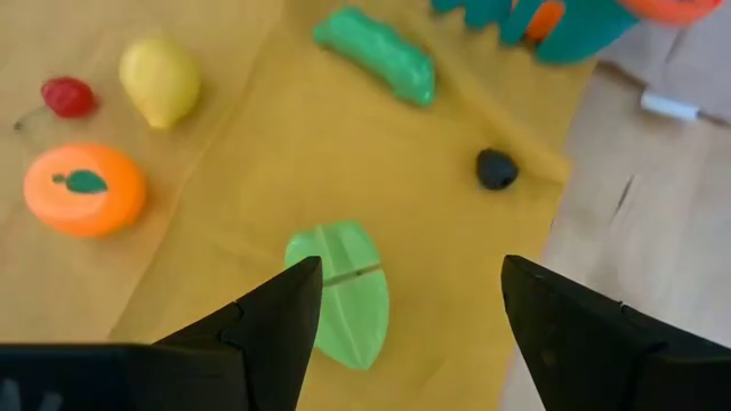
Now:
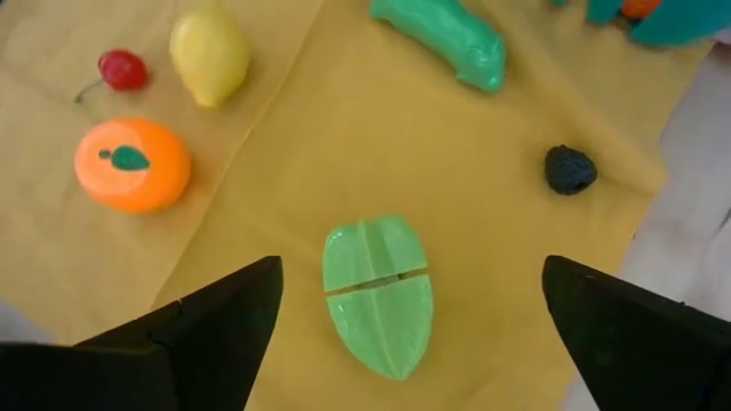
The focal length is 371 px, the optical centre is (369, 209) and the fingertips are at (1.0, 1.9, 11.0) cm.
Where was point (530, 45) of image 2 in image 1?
[454, 63]
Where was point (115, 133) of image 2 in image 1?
[69, 157]
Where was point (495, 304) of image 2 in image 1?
[442, 292]
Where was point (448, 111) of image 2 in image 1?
[388, 124]
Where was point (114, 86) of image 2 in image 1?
[59, 112]
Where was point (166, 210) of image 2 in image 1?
[122, 232]
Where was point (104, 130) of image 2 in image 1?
[57, 155]
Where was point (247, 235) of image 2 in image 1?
[208, 249]
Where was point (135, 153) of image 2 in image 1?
[91, 176]
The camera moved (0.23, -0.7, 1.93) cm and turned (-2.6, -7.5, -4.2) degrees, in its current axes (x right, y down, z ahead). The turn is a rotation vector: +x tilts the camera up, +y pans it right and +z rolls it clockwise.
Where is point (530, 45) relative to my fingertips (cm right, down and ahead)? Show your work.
In image 1: (454, 63)
Lens distortion: small
With the camera's turn undone = (454, 63) rotated by (2.6, 7.5, 4.2) degrees = (521, 45)
Disparity in x = 521 - 530 = -9 px, too small to triangulate
Depth by eye ~ 21.7 cm
Right of the camera = (x - centre x) * depth / focal length = (530 - 369) * 21.7 / 371 = 9.4 cm
Down from the camera = (y - centre y) * depth / focal length = (45 - 209) * 21.7 / 371 = -9.6 cm
From the fingertips = (right, down, depth) - fingertips = (9.4, -9.6, 21.7) - (1.0, 1.9, 11.0) = (8.4, -11.5, 10.7) cm
Would closing now pinch that exact spot? no
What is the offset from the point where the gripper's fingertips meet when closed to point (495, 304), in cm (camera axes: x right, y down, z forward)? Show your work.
In image 1: (442, 292)
Lens distortion: small
With the camera's turn undone = (442, 292) rotated by (2.6, 7.5, 4.2) degrees = (487, 284)
Disparity in y = 284 - 304 = -20 px
Pixels from centre = 284 - 209 = 75 px
Depth = (focal length * move down - pixels from centre * move ahead) / disparity = (371 * (-0.7) - 75 * 1.93) / (-20) = (-259.7 - 144.75) / (-20) = -404.45 / (-20) = 20.2 cm
Right of the camera = (x - centre x) * depth / focal length = (495 - 369) * 20.2 / 371 = 6.9 cm
Down from the camera = (y - centre y) * depth / focal length = (304 - 209) * 20.2 / 371 = 5.2 cm
From the fingertips = (right, down, depth) - fingertips = (6.9, 5.2, 20.2) - (1.0, 1.9, 11.0) = (5.9, 3.3, 9.2) cm
Would closing now pinch that exact spot? no
